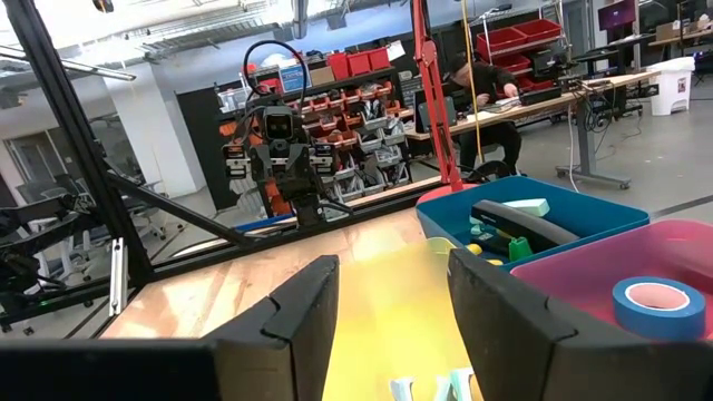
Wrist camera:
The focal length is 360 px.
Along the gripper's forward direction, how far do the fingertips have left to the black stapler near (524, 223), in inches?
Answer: Approx. 12.5 in.
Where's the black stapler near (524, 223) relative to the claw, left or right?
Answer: Right.
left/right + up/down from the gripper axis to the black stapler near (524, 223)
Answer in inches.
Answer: Right by 7.7 in and down by 5.0 in.
